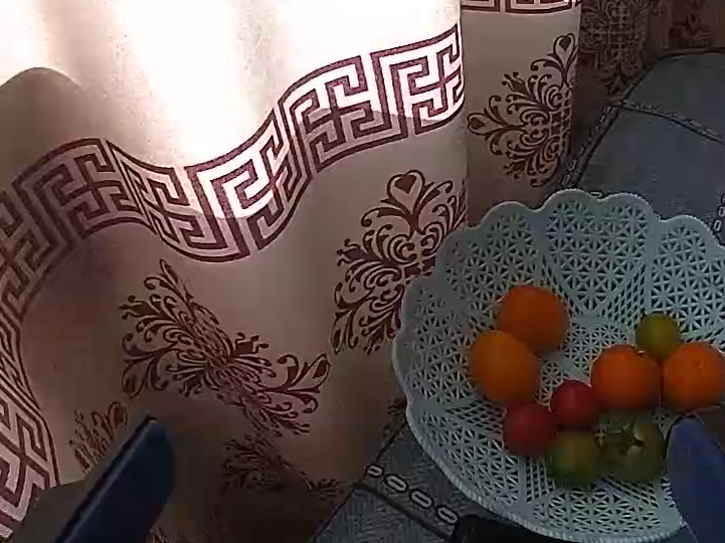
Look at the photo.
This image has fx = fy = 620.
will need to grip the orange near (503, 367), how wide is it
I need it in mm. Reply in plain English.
From the image, the width of the orange near (503, 367) is estimated at 45 mm.
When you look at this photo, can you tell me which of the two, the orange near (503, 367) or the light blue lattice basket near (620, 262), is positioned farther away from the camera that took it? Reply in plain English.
Of the orange near (503, 367) and the light blue lattice basket near (620, 262), the camera is farther from the light blue lattice basket.
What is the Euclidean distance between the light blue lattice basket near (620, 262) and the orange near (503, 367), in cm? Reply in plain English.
The 3D distance between the light blue lattice basket near (620, 262) and the orange near (503, 367) comes to 11.3 cm.
